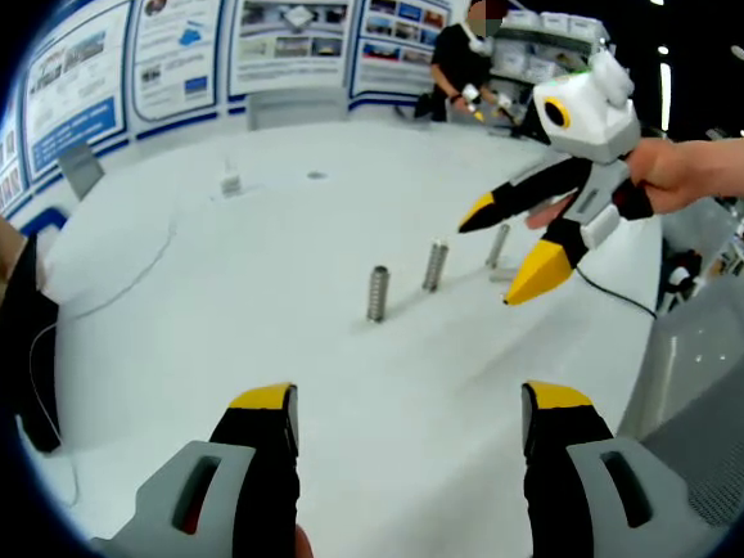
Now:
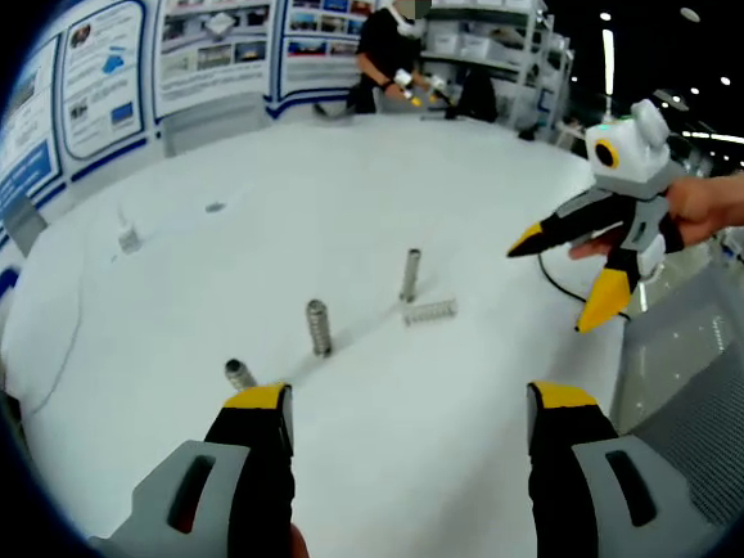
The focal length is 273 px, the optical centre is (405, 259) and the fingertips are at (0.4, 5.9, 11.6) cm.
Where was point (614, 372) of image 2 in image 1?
[636, 373]
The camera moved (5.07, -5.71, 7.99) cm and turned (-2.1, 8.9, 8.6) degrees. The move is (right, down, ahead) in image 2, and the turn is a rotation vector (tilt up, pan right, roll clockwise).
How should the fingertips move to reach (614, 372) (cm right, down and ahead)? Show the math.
Match in image 1: (636, 373)
Lens distortion: too large to triangulate
Estimated depth ≈ 20.9 cm
Right of the camera ≈ 22.4 cm
Down from the camera ≈ 12.1 cm
Offset = (right, down, depth) − fingertips = (22.4, 12.1, 20.9) − (0.4, 5.9, 11.6) = (22.0, 6.2, 9.3) cm
If I closed now, would that point be between the fingertips? no
